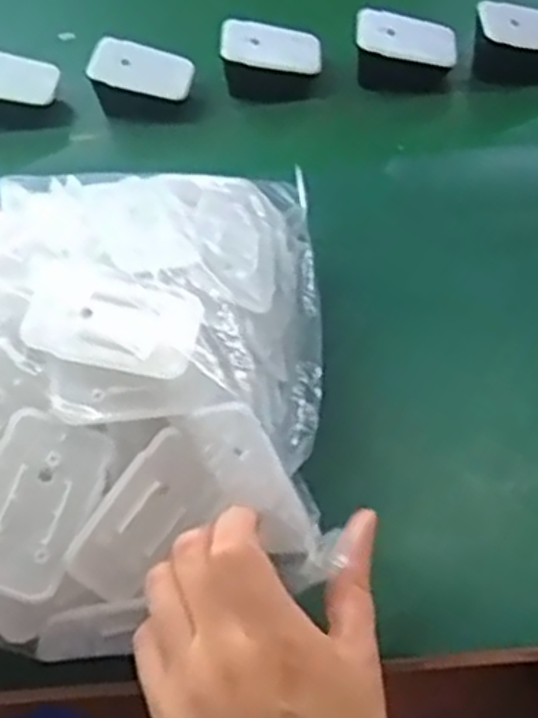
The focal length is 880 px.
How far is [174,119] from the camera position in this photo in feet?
2.00

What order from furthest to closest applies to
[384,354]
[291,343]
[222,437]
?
1. [384,354]
2. [291,343]
3. [222,437]

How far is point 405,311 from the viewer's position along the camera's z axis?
1.678 feet

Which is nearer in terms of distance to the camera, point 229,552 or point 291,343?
point 229,552

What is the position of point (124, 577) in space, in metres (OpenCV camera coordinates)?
(-0.059, 0.087, 0.379)

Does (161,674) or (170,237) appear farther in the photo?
(170,237)

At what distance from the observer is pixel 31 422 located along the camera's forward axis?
362 mm

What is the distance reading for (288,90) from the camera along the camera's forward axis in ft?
1.97

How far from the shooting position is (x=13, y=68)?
0.60 metres

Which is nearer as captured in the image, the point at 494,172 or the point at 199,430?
the point at 199,430

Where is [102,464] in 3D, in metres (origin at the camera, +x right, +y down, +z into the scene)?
(-0.067, 0.041, 0.369)

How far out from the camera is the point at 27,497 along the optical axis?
0.36 metres

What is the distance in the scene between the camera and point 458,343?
1.648 ft

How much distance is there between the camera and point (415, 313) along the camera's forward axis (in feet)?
1.67

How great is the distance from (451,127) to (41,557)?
367 millimetres

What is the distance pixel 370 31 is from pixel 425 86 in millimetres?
54

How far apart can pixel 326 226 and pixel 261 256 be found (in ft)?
0.44

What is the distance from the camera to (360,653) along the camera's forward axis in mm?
358

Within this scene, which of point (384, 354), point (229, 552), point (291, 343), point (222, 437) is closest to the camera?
point (229, 552)

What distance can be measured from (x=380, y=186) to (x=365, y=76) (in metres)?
0.10

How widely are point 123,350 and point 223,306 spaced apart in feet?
0.17

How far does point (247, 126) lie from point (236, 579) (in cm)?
35.6

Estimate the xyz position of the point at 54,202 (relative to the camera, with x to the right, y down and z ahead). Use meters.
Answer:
(-0.103, -0.076, 0.420)
